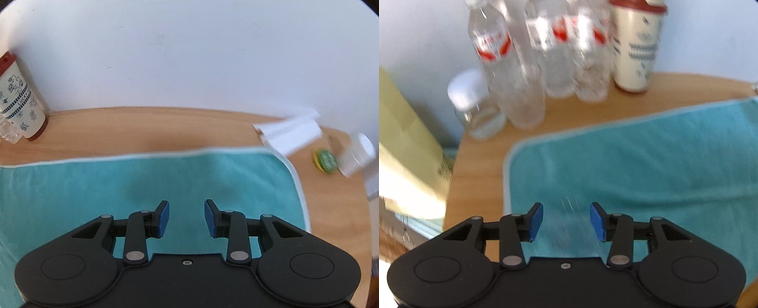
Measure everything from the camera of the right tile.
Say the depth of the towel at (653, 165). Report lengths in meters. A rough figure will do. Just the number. 0.23
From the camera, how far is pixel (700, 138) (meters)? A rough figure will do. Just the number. 0.25
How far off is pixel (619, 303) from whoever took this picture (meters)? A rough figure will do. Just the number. 0.04
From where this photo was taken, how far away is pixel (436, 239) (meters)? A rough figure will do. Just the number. 0.06
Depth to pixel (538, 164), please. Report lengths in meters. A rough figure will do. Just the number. 0.25
